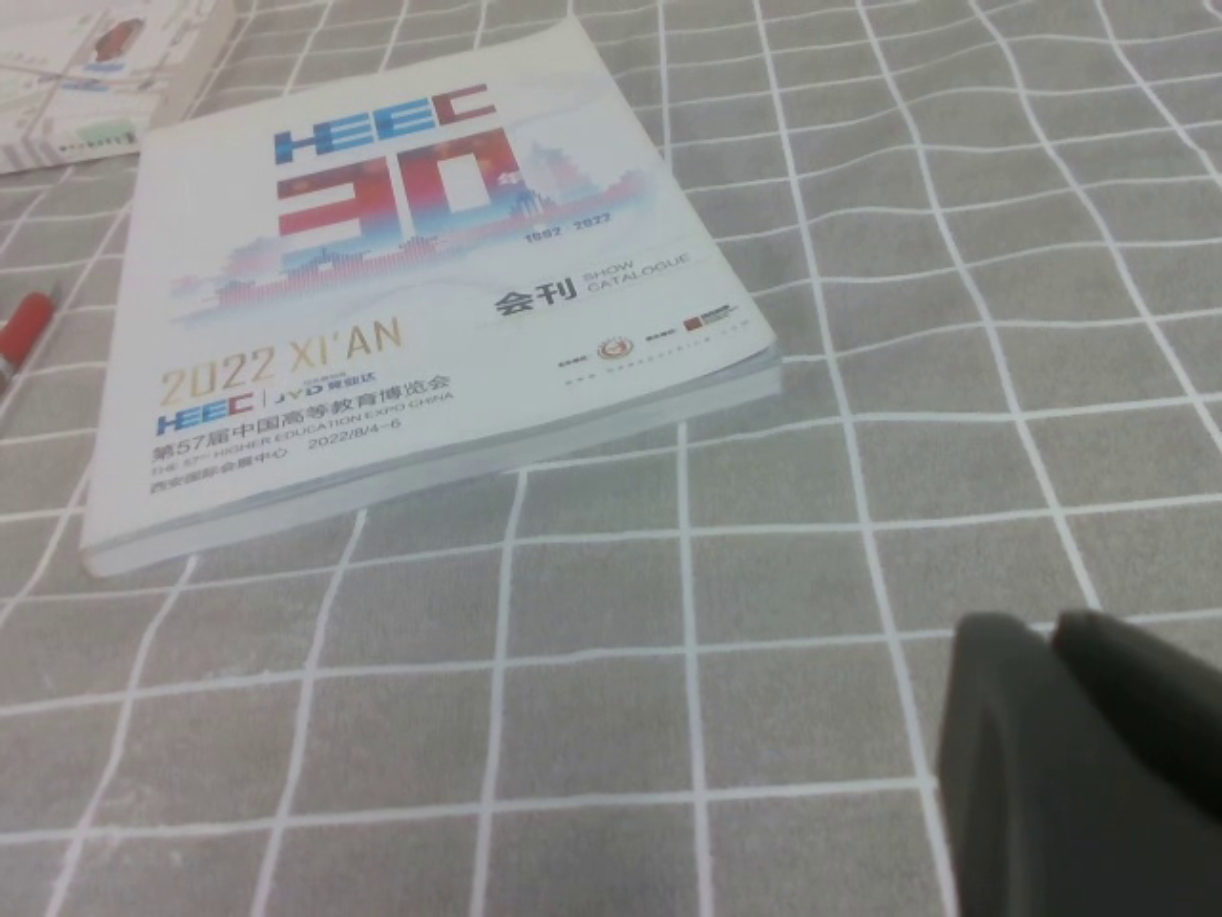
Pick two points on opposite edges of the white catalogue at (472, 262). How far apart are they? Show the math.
Actual size ≈ 20.1 cm
Opposite edges: (109, 363), (691, 202)
Size in pixels = √((691 - 109)² + (363 - 202)²) = 604 px
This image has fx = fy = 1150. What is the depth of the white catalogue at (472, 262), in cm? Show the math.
Distance = focal length × actual size / size in pixels = 1150 × 20.1 / 604 = 38.3 cm
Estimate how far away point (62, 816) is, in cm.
26.8
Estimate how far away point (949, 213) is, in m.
0.38
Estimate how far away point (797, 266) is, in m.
0.38
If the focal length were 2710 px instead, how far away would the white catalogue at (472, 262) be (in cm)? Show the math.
Distance = focal length × actual size / size in pixels = 2710 × 20.1 / 604 = 90.2 cm
